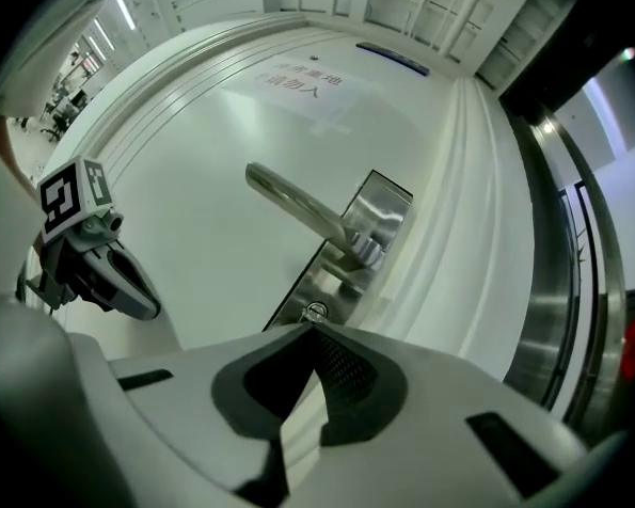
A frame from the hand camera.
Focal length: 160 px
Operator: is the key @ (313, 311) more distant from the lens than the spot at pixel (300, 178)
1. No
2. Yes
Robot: 1. No
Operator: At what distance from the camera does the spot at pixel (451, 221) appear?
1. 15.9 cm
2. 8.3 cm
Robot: 1. 15.9 cm
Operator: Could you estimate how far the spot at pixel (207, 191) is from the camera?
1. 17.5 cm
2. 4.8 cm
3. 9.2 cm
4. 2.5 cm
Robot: 1. 17.5 cm
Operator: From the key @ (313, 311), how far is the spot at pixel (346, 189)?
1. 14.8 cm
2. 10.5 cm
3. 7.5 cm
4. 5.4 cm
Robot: 1. 14.8 cm
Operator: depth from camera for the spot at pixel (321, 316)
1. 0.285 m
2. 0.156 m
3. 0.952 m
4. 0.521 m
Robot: 2. 0.156 m
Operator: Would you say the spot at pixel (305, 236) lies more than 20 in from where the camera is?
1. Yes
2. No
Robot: 2. No
